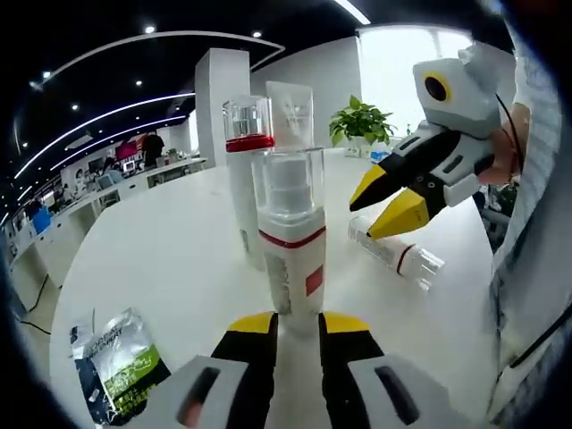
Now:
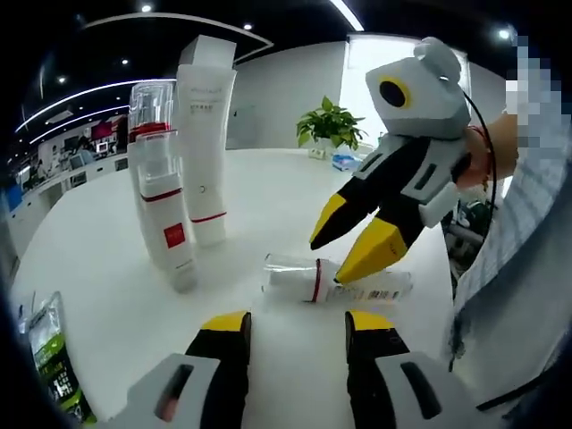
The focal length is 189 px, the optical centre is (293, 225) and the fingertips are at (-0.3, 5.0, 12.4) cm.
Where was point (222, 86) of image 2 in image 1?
[306, 102]
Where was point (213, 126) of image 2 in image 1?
[305, 136]
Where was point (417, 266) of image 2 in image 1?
[454, 247]
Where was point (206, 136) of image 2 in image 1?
[300, 146]
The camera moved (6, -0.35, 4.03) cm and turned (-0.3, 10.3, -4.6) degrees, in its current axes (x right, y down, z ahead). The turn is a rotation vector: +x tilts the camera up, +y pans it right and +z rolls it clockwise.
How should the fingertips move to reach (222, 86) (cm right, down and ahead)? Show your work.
Match in image 1: (306, 102)
Lens distortion: too large to triangulate
Estimated depth ≈ 13.3 cm
Right of the camera ≈ -6.7 cm
Down from the camera ≈ -13.2 cm
Offset = (right, down, depth) − fingertips = (-6.7, -13.2, 13.3) − (-0.3, 5.0, 12.4) = (-6.4, -18.2, 0.9) cm
Would the fingertips close on that exact spot? no
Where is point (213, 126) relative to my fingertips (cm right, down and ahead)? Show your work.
Match in image 1: (305, 136)
Lens distortion: too large to triangulate
Estimated depth ≈ 14.5 cm
Right of the camera ≈ -7.4 cm
Down from the camera ≈ -9.1 cm
Offset = (right, down, depth) − fingertips = (-7.4, -9.1, 14.5) − (-0.3, 5.0, 12.4) = (-7.1, -14.1, 2.1) cm
Would the fingertips close on that exact spot? no
